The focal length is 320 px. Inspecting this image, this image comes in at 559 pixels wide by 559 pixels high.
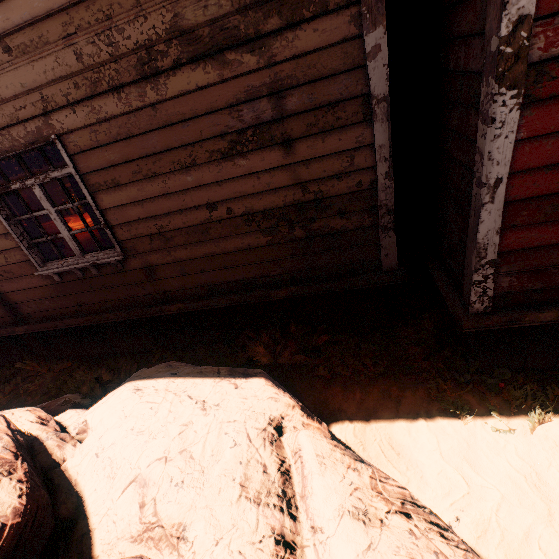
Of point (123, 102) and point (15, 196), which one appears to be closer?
point (123, 102)

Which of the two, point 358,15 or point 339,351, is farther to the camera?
point 339,351

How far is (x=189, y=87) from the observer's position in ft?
9.99

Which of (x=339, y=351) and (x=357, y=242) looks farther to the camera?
(x=339, y=351)

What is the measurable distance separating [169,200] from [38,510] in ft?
9.80

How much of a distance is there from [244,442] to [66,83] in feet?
12.4

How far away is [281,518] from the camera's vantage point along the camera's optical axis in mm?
2033

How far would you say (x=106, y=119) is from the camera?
3275 mm

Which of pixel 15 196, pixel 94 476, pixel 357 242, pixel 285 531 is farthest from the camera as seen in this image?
pixel 15 196

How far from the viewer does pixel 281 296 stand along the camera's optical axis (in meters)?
4.15

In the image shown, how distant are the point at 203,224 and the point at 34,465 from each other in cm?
276

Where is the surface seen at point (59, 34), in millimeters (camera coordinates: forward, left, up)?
(2924, 2015, 2231)

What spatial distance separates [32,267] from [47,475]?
3.07 meters

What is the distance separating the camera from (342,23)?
2.71 metres

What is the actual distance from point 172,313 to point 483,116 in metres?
4.26

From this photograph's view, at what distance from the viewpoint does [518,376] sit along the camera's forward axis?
11.3 ft

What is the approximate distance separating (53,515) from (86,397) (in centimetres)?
255

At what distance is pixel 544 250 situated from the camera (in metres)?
2.64

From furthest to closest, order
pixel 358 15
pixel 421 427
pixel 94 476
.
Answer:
1. pixel 421 427
2. pixel 358 15
3. pixel 94 476

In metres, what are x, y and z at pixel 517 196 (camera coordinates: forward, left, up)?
(2.43, -1.72, 0.60)

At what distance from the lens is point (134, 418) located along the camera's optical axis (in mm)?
2916

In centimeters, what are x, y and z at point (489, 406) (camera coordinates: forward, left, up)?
(327, -210, -128)

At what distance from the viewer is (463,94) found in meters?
2.56
